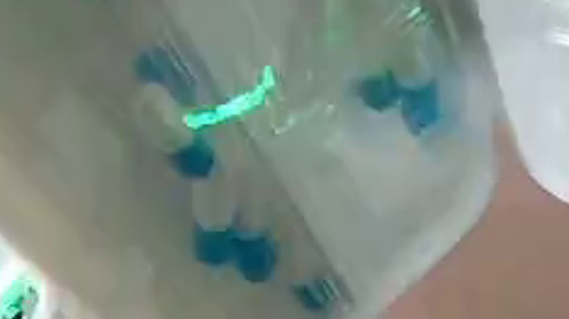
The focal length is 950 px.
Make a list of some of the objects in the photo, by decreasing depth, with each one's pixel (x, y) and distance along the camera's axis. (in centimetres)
- white pill: [215, 200]; 15.9 cm
- white pill: [159, 118]; 14.7 cm

